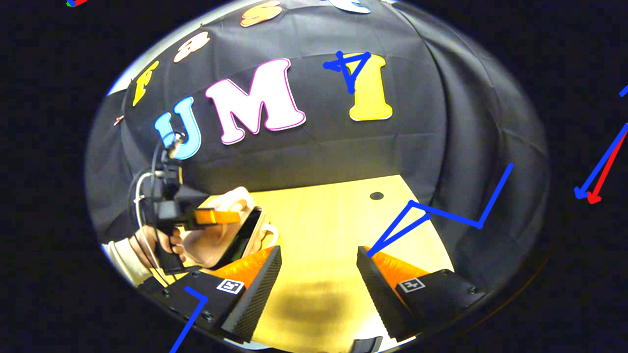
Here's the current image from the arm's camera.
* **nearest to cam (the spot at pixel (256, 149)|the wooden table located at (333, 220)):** The wooden table located at (333, 220)
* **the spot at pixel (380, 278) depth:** 3 in
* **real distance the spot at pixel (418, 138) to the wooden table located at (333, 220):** 20 in
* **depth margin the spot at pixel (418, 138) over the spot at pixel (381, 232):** 5 in
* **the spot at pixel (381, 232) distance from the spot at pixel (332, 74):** 23 in
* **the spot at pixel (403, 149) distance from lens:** 22 in
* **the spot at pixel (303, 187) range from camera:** 29 in
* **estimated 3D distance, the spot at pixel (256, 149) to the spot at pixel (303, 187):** 11 in
